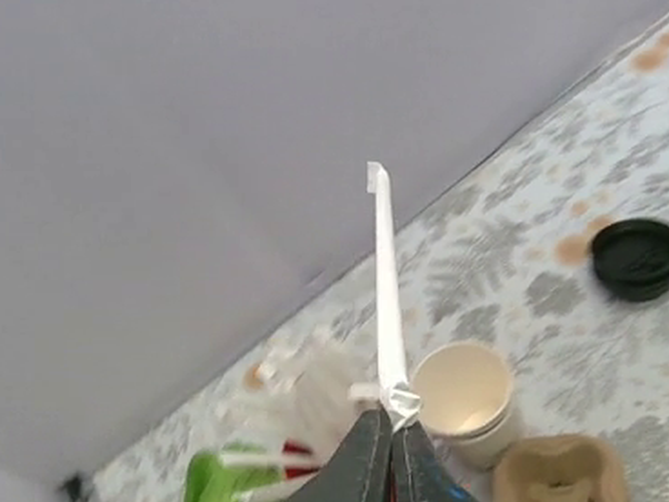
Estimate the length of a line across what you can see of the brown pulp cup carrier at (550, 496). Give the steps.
True size ≈ 10.7 cm
Edges: (493, 496), (626, 496)
Size in the image = 626 − 493 = 133 px
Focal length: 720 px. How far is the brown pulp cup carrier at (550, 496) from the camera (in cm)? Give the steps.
Distance from the camera = focal length × true size / size in the image = 720 × 10.7 / 133 = 57.9 cm
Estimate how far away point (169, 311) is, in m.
0.806
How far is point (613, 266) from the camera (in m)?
0.713
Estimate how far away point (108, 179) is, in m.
0.678
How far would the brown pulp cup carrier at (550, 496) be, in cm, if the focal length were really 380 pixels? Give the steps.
Distance from the camera = focal length × true size / size in the image = 380 × 10.7 / 133 = 30.6 cm
